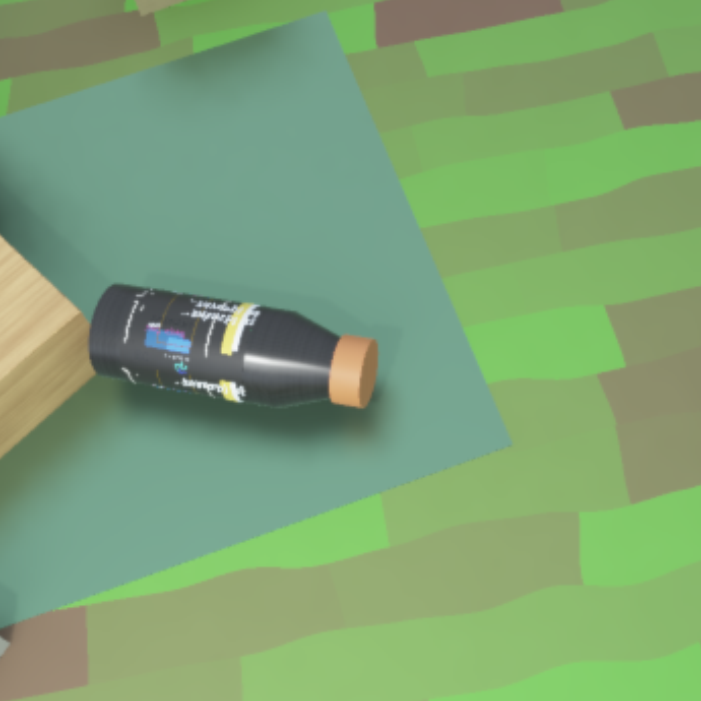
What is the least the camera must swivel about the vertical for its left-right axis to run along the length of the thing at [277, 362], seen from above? 15 deg
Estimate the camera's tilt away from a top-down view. 30 deg
